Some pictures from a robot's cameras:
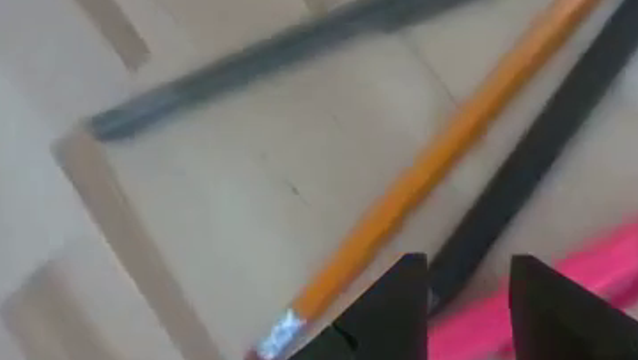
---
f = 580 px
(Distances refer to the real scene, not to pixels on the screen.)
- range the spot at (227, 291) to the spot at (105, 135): 0.06 metres
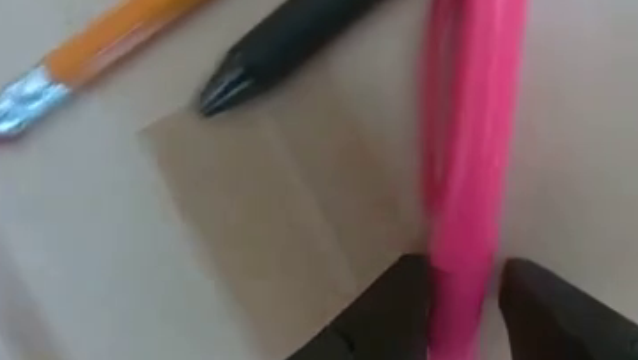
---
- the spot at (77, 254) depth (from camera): 0.10 metres
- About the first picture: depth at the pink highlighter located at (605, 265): 0.12 metres
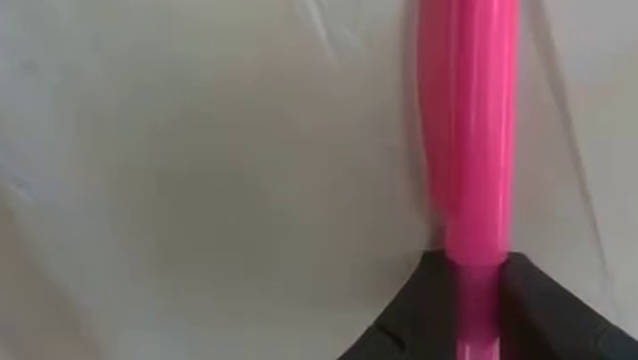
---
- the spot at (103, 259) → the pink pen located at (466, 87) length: 0.06 metres
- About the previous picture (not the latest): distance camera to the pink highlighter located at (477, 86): 0.09 metres
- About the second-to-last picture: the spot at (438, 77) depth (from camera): 0.09 metres
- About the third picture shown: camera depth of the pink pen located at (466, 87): 0.09 metres
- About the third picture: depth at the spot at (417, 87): 0.09 metres
